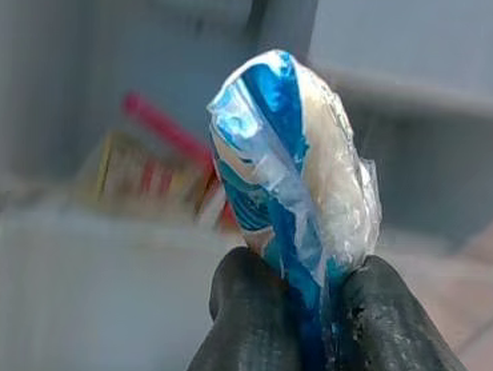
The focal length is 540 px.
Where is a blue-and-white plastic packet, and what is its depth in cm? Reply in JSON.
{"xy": [301, 192], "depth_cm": 7.6}
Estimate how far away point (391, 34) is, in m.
0.302
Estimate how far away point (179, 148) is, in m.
0.305
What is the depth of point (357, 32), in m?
0.299
